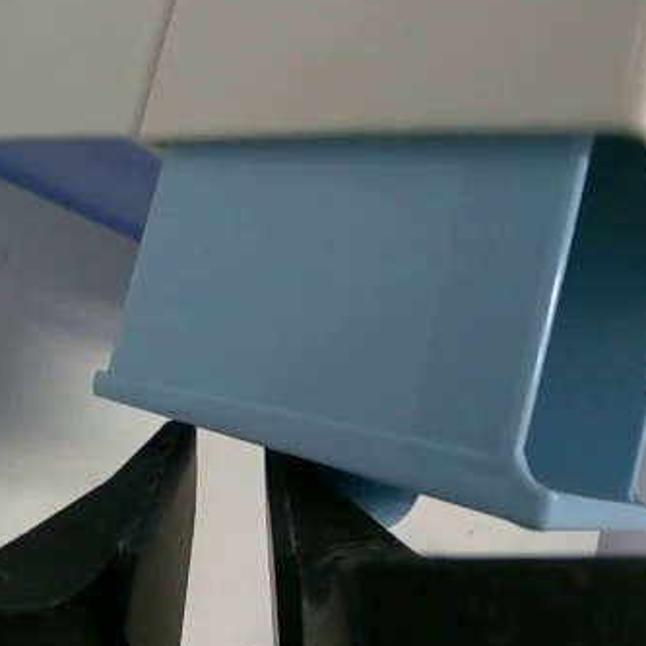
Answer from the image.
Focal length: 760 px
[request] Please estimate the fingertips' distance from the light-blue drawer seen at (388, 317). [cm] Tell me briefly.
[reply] Around 5.6 centimetres, I'd say.
